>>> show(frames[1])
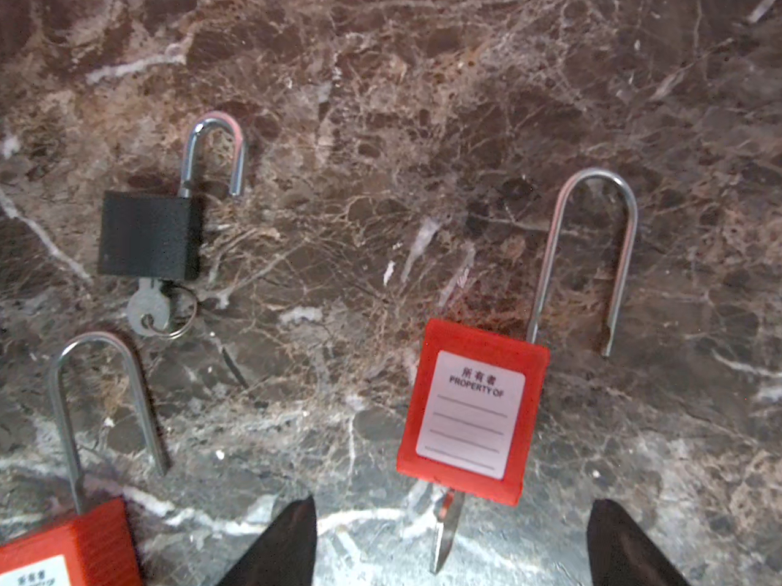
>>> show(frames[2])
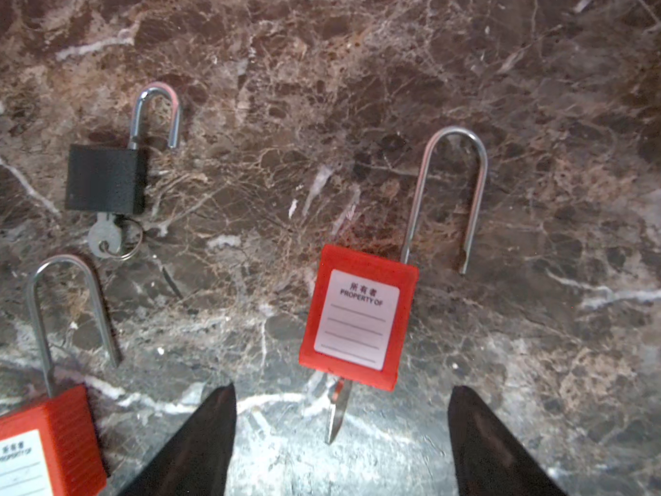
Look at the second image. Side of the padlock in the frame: left.
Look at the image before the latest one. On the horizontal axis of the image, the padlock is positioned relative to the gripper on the left.
